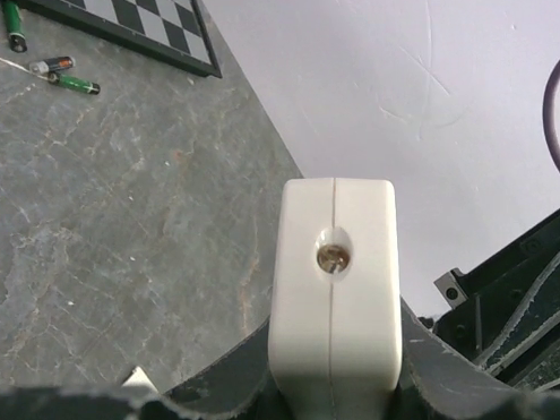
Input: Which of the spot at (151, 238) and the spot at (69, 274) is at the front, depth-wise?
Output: The spot at (69, 274)
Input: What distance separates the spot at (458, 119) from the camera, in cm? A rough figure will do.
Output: 71 cm
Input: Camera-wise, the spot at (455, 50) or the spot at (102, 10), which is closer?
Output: The spot at (102, 10)
